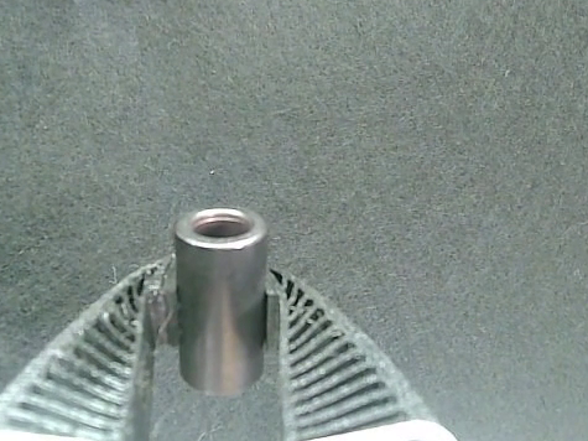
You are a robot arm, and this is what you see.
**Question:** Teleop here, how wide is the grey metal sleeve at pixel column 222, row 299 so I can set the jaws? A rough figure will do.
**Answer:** about 0.02 m

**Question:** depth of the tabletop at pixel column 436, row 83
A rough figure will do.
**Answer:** about 0.24 m

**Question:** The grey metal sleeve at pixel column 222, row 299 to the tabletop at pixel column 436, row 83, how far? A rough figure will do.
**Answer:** about 0.17 m

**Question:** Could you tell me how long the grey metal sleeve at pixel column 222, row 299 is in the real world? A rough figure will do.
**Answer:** about 0.04 m

